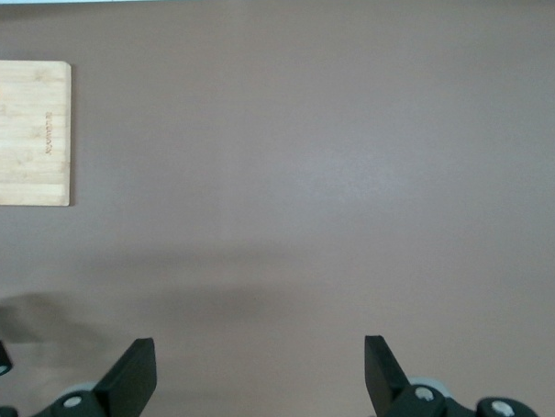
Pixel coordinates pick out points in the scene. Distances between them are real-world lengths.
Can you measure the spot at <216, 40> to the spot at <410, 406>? 62.0 cm
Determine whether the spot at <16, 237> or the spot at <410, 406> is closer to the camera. The spot at <410, 406>
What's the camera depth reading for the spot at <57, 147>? 59.3 cm
